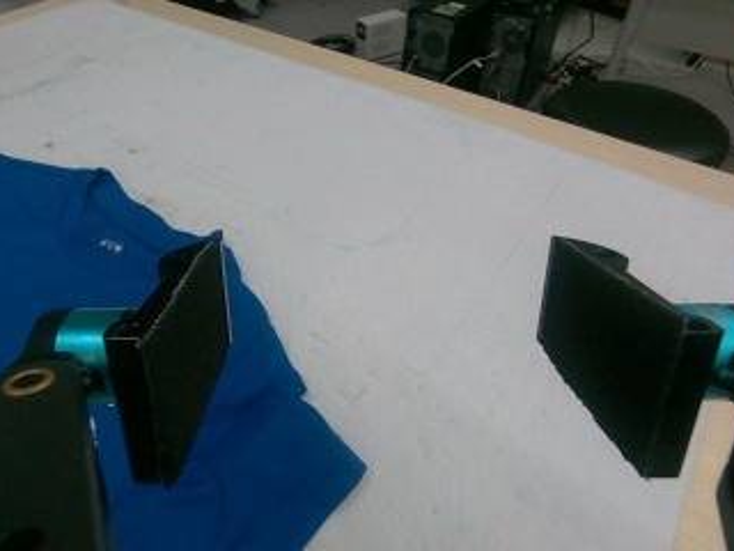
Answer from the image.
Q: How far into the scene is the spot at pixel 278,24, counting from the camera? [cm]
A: About 229.8 cm
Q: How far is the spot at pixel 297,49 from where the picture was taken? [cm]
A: About 54.4 cm
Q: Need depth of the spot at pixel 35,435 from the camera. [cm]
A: About 5.3 cm
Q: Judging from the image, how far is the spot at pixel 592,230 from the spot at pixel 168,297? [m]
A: About 0.325 m
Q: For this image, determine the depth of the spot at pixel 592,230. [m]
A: About 0.345 m
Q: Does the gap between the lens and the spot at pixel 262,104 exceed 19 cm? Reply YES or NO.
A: YES
